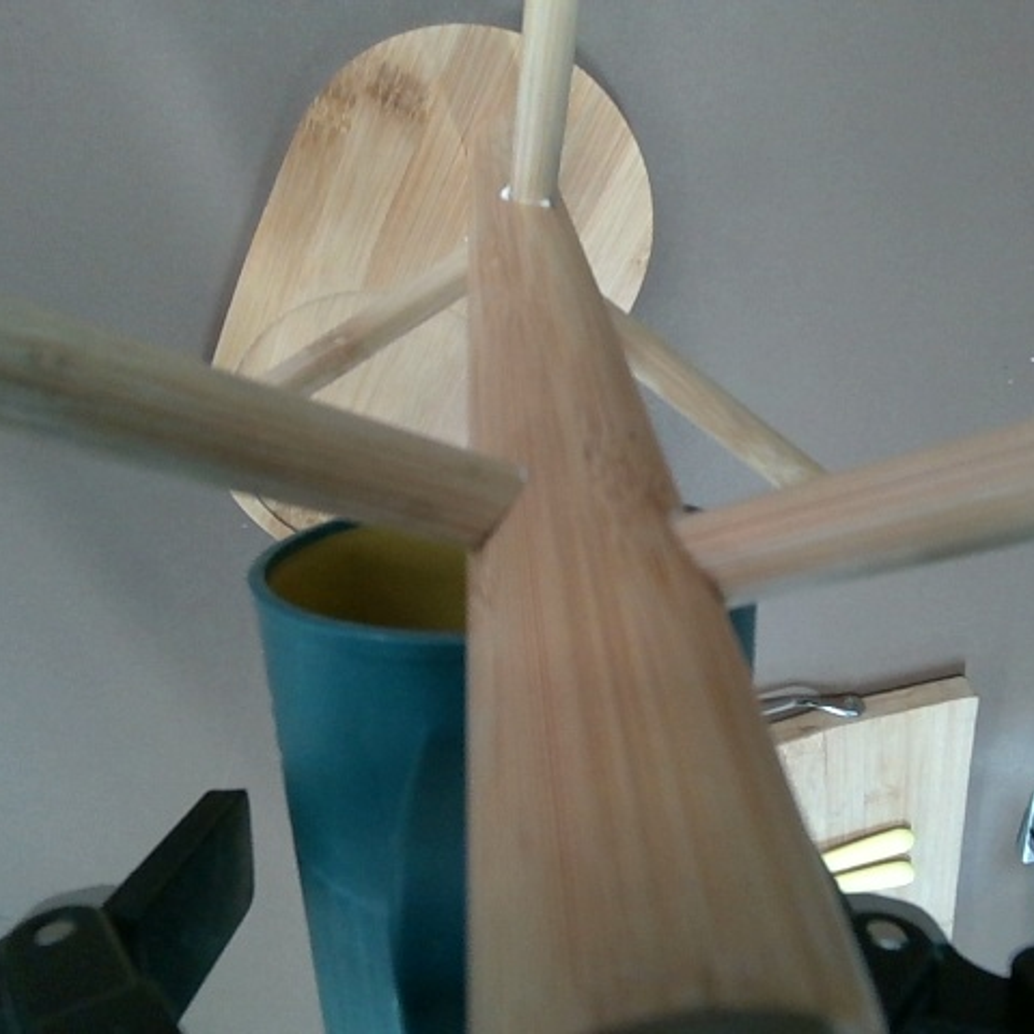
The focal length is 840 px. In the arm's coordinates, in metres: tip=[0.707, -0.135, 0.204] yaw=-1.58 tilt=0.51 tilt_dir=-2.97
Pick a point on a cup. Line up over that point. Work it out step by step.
Cup: at (360, 757)
Spot straight below the gripper: (470, 407)
Gap right in the picture ≈ -0.015 m
Gap up in the picture ≈ 0.064 m (measured in the arm's xy plane; from this camera angle, the point appears below the landing spot)
Picture right, in the arm's axes = (cos(yaw), sin(yaw)) = (cos(-1.58), sin(-1.58)) = (-0.009, -1.000)
Picture up, in the arm's axes = (-sin(yaw), cos(yaw)) = (1.000, -0.009)
Move = gap right · picture right + gap up · picture up = -0.015 · (-0.009, -1.000) + 0.064 · (1.000, -0.009) = (0.064, 0.014) m
Goal = tip + move = (0.707, -0.135) + (0.064, 0.014) = (0.771, -0.121) m
Length of the move = √(0.064² + 0.014²) = 0.066 m
Lined up before the move (within 0.02 m)? 0.066 ≥ 0.02, so no
